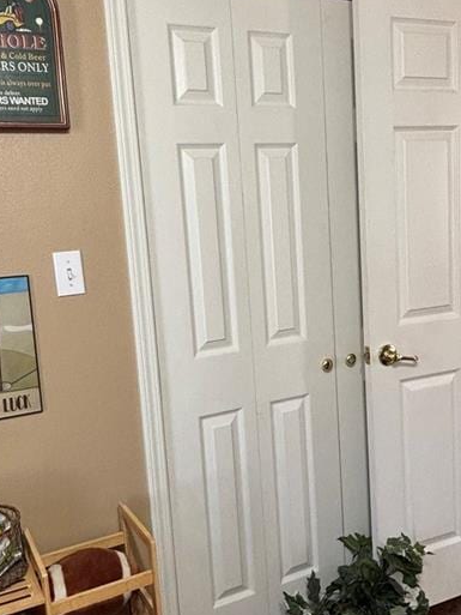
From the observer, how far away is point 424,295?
2149 mm

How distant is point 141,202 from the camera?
181 cm

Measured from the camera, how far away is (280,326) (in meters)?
2.07

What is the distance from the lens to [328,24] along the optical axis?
205cm

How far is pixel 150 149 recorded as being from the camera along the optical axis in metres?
1.83

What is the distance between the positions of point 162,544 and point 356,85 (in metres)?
1.49

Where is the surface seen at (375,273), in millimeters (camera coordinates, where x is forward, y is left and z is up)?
(2068, -456, 105)

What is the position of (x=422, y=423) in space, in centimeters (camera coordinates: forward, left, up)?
(220, -64, -39)

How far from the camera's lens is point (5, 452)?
1736mm

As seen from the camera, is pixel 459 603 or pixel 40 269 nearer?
pixel 40 269

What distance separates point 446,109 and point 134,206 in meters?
1.06

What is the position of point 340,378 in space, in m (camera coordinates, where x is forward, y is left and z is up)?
(2.19, -0.37, -0.24)

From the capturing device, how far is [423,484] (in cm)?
222

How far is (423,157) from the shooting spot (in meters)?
2.10

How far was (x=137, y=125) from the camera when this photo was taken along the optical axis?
180cm

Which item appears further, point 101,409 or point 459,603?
point 459,603

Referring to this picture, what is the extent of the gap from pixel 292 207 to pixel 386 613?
1277mm

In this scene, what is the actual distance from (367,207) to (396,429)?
73 cm

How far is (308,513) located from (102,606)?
756 mm

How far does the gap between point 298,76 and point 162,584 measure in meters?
1.58
